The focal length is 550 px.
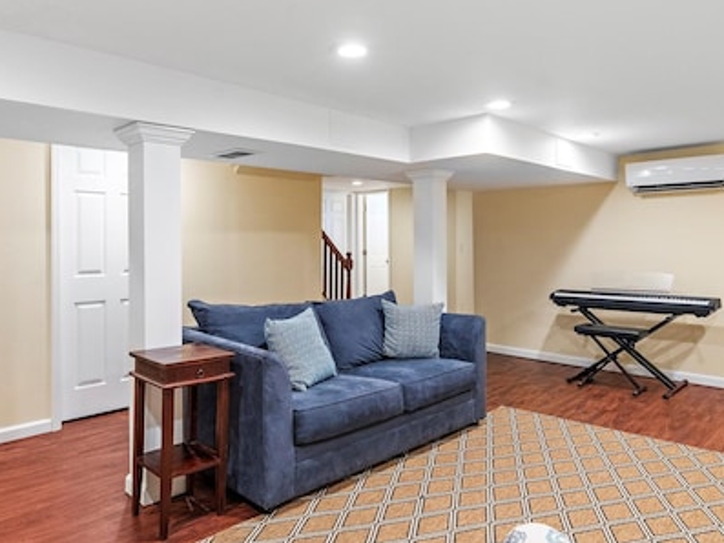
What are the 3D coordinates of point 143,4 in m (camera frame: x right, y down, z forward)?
(-0.82, -1.00, 1.97)

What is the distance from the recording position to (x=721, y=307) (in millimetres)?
5087

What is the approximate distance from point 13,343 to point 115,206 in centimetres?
120

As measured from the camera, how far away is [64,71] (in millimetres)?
2353

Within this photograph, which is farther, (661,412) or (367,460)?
(661,412)

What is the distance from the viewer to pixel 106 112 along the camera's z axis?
2491 millimetres

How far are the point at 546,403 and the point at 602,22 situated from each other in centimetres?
320

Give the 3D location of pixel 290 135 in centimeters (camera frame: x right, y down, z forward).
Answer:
(-43, -83, 328)

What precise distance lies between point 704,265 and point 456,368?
2979 mm

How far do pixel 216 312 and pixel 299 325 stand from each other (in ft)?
1.61

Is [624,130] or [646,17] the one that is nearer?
[646,17]

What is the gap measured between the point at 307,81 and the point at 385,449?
6.94ft

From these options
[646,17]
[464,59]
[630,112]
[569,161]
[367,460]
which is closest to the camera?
[646,17]

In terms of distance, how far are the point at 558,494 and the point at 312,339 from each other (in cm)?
152

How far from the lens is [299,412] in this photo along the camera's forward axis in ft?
8.99

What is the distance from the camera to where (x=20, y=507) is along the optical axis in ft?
8.88

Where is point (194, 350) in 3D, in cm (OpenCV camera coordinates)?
(-84, 39, 273)

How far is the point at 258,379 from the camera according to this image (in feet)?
8.65

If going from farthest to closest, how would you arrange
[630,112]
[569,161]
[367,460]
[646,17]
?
[569,161]
[630,112]
[367,460]
[646,17]

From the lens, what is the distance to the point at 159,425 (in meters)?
2.89

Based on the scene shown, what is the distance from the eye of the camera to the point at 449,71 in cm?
281

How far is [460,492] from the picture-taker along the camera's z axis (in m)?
2.93

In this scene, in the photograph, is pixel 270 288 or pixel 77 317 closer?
pixel 77 317
